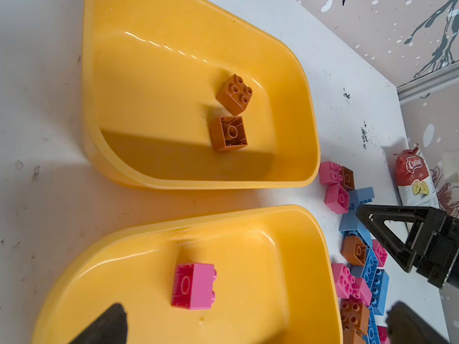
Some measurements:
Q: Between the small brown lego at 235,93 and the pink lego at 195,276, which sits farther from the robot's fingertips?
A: The small brown lego.
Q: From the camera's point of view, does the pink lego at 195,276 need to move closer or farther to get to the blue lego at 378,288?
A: Farther.
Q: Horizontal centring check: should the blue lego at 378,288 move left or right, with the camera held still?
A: Left.
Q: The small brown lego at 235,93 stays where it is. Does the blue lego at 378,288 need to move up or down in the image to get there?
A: Up.
